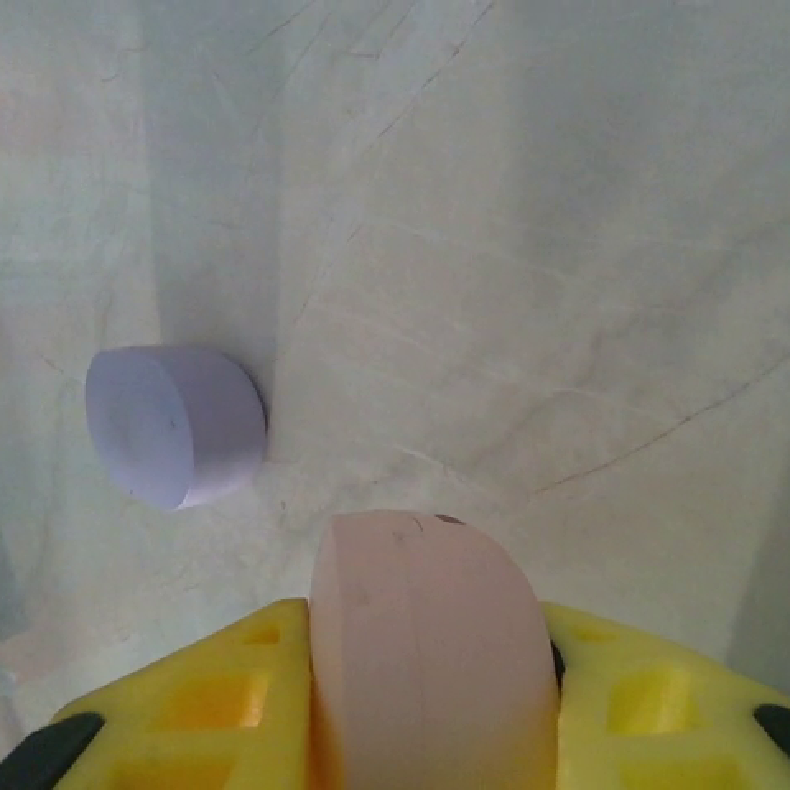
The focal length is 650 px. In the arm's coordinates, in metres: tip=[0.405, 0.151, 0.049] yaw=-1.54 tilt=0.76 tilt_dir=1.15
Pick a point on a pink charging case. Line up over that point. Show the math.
Pink charging case: at (425, 641)
Spot straight below the gripper: (548, 564)
Gap right in the image ≈ 0.016 m (as if seen from straight overhead; perspective puts the point's pixel left of the landing spot)
Gap up in the image ≈ 0.015 m (as if seen from straight overhead; perspective puts the point's pixel below the landing spot)
Image right, in the arm's axes = (cos(yaw), sin(yaw)) = (cos(-1.54), sin(-1.54)) = (0.031, -1.000)
Image up, in the arm's axes = (-sin(yaw), cos(yaw)) = (1.000, 0.031)
Move = gap right × image right + gap up × image up = 0.016 × (0.031, -1.000) + 0.015 × (1.000, 0.031) = (0.015, -0.016) m
Target = tip + move = (0.405, 0.151) + (0.015, -0.016) = (0.420, 0.135) m
Length of the move = √(0.015² + (-0.016)²) = 0.022 m
Lined up already (within 0.02 m)? 0.022 ≥ 0.02, so no
